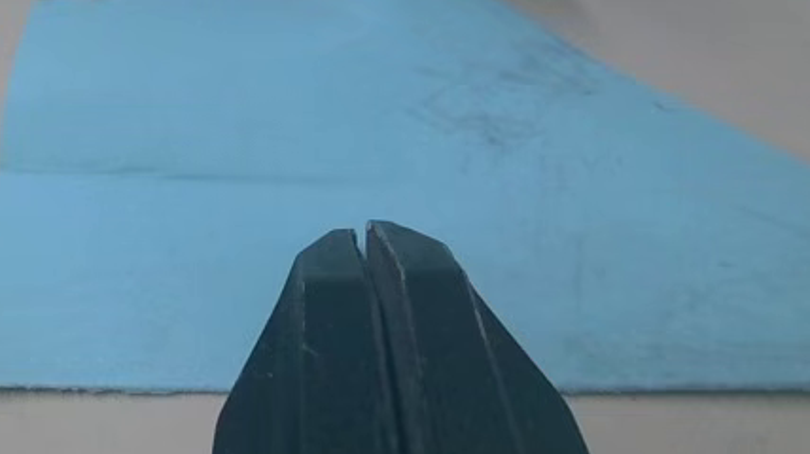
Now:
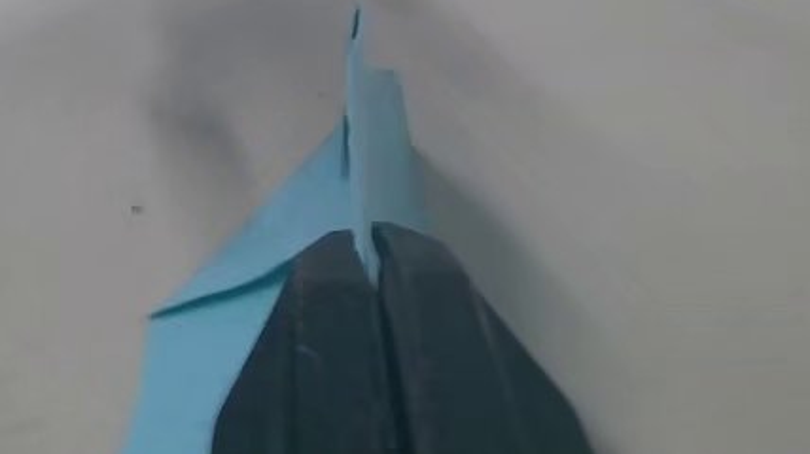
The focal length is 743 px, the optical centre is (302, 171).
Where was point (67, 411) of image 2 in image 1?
out of view
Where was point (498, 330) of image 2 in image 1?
on the gripper
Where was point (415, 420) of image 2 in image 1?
on the gripper
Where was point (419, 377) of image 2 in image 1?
on the gripper
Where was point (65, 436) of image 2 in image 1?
out of view
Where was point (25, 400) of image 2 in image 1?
out of view
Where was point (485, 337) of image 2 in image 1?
on the gripper
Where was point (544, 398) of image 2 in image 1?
on the gripper
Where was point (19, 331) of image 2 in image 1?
out of view
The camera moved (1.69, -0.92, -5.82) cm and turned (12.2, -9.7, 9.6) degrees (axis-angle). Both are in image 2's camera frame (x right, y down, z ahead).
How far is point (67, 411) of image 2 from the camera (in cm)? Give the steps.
Same point in image 1: out of view, so can't triangulate
Depth by eye ≈ 17.3 cm
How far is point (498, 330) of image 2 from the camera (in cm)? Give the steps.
Same point in image 1: it moves with the camera, so can't triangulate
Depth by eye ≈ 7.0 cm
